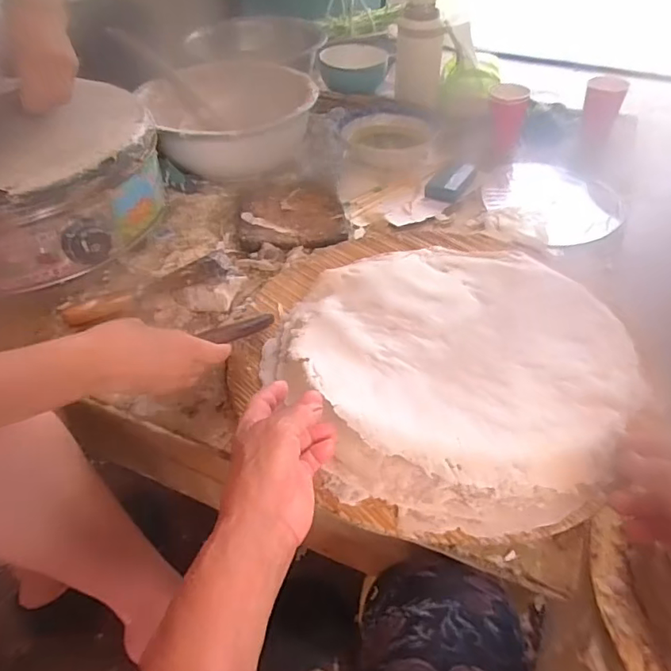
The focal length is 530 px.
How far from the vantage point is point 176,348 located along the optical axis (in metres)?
0.44

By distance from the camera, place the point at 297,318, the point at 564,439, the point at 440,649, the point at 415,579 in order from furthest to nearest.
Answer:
the point at 297,318 > the point at 564,439 > the point at 415,579 > the point at 440,649

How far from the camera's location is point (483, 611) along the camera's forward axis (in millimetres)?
384

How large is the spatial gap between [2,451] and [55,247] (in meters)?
0.30

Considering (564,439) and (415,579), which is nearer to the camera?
(415,579)

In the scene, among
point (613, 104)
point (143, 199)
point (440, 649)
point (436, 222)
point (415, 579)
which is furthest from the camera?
point (613, 104)

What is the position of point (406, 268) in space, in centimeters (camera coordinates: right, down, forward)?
(8.5, -8.0, 63.0)

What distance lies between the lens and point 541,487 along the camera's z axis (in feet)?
1.41

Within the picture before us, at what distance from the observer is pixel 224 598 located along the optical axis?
0.996 feet

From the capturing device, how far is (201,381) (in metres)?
0.54

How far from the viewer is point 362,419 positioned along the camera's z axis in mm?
441

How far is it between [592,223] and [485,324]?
29.1 cm

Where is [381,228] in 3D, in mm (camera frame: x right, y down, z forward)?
(64, -150, 743)

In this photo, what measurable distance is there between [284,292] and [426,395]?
23.6 cm

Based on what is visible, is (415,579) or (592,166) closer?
(415,579)

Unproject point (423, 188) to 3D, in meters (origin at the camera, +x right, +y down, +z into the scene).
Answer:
(0.137, -0.228, 0.816)

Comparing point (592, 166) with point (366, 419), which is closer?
point (366, 419)

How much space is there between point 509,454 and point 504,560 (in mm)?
82

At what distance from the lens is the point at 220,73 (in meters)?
0.84

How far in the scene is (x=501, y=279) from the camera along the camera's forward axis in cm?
62.1

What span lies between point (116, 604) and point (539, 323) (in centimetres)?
53.9

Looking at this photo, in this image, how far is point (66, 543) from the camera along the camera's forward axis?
0.49 meters

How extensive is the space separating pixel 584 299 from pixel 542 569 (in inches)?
11.91
